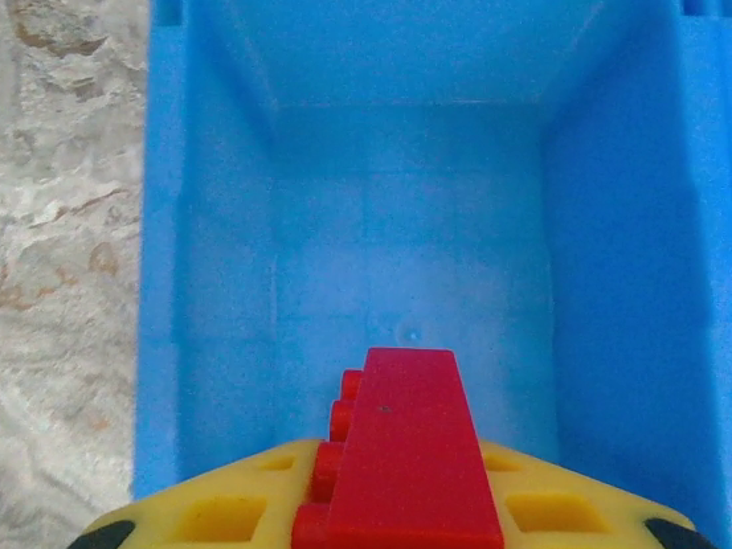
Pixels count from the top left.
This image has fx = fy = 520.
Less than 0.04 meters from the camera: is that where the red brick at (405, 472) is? no
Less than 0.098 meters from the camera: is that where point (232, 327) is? no
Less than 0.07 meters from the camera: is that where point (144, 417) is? no
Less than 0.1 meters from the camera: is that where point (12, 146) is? no
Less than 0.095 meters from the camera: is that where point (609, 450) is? no
